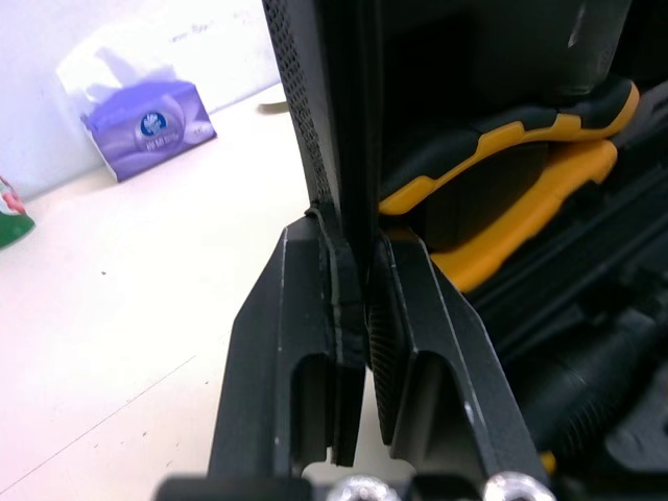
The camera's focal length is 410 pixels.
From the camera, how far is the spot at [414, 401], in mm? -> Approx. 62 millimetres.
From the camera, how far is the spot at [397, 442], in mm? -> Approx. 67 millimetres.
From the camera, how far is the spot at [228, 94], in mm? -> Approx. 609 millimetres.
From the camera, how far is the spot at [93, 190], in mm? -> Approx. 473 millimetres.
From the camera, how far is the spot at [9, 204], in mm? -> Approx. 411 millimetres.
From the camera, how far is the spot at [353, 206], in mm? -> Approx. 67 millimetres.
